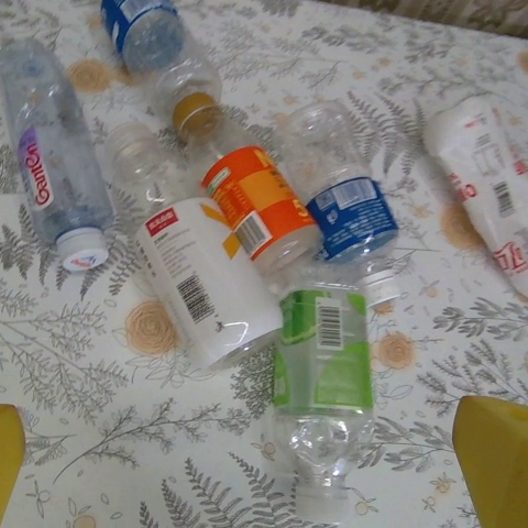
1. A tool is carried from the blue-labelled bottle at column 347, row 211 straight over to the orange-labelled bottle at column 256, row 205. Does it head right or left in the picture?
Left
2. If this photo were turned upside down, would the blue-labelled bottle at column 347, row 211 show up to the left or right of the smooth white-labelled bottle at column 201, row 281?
Left
